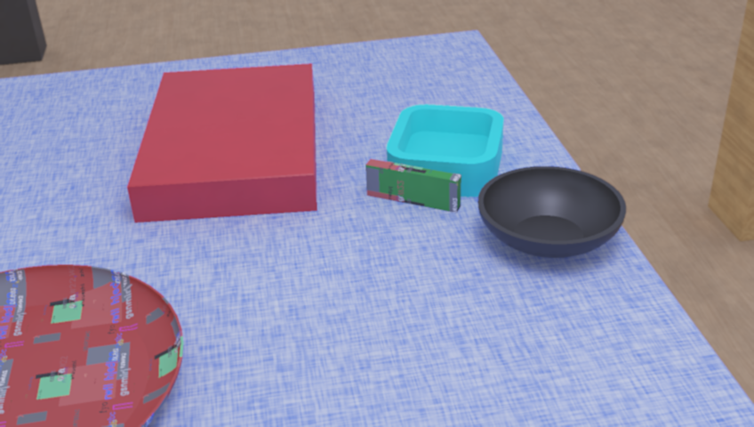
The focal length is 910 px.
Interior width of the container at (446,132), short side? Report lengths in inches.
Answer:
2.5 inches
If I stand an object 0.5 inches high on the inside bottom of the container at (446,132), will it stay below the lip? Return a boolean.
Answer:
true
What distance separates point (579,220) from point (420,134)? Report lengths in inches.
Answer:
6.1 inches
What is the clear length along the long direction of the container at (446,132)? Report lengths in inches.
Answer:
2.8 inches
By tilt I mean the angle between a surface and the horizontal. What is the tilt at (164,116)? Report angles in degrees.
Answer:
0°
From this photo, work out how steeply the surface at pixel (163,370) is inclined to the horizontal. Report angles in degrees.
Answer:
25°
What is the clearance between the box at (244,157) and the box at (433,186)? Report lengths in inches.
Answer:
1.4 inches
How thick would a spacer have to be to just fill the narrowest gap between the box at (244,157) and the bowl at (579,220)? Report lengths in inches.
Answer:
4.4 inches
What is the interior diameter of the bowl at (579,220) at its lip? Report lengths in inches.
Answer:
3.4 inches
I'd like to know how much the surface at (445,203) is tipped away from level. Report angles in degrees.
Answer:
90°
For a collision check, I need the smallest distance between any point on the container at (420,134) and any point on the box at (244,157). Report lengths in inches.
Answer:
2.0 inches
